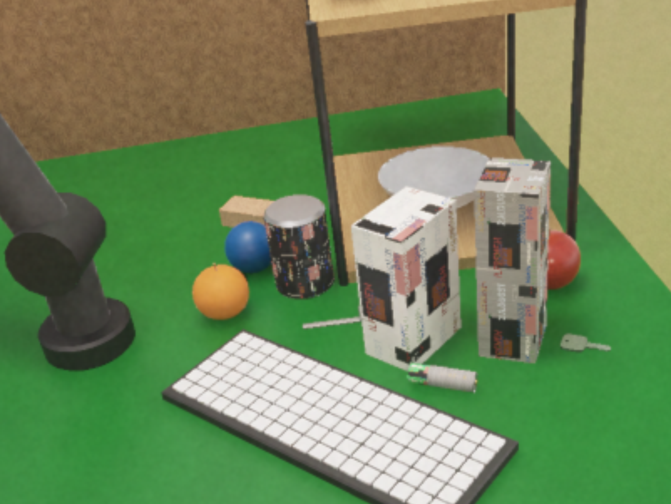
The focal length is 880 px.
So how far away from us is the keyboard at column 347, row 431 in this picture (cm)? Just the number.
85.4
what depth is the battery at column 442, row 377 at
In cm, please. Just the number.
90.5
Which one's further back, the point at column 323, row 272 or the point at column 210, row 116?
point at column 210, row 116
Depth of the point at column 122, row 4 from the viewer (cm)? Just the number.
143.0
